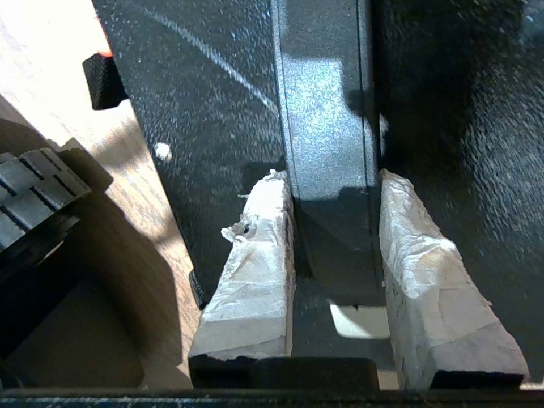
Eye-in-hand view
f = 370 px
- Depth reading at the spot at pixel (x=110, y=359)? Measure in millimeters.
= 420
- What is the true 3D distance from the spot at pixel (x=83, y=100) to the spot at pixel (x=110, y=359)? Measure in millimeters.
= 278
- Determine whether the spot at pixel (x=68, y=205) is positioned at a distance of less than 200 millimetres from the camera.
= no
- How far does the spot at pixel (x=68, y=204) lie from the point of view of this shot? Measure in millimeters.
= 331
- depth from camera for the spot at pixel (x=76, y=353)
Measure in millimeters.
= 363
